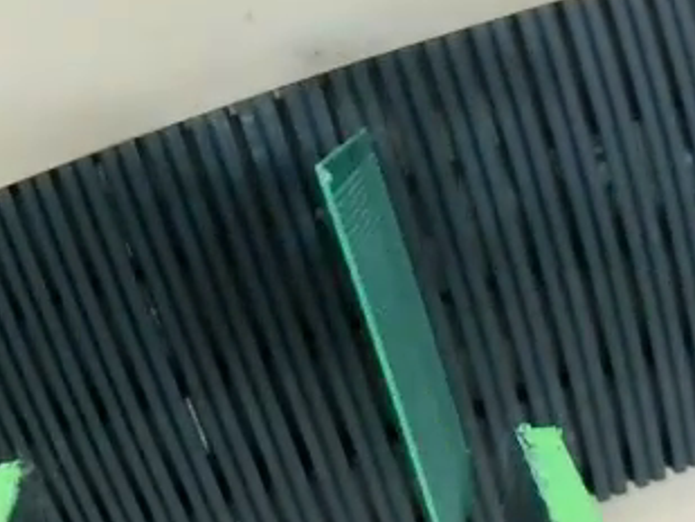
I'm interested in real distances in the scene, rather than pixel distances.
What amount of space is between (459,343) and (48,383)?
143 mm

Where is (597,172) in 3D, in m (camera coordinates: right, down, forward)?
(0.082, -0.029, 0.256)

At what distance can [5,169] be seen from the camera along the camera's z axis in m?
0.274

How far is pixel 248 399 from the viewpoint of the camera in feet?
0.887

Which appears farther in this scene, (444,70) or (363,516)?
(363,516)

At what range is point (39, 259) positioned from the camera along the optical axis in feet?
0.852

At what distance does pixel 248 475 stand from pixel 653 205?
16.7 cm

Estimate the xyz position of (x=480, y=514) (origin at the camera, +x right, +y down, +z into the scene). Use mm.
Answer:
(49, 92, 283)

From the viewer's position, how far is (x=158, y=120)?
0.892 feet

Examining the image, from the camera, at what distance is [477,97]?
0.826ft

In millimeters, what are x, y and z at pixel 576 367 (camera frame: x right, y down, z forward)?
(79, 37, 270)

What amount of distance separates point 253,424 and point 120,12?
0.149 metres

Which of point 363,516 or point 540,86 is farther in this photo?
point 363,516

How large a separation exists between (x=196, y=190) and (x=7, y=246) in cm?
7.0

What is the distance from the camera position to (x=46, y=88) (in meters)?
0.269

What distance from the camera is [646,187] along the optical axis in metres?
0.256

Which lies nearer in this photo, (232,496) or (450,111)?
(450,111)

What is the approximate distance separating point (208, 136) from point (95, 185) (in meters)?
0.041

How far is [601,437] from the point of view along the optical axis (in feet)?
0.907

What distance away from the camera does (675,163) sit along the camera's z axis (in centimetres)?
25.5

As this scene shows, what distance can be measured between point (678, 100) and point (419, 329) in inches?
4.53
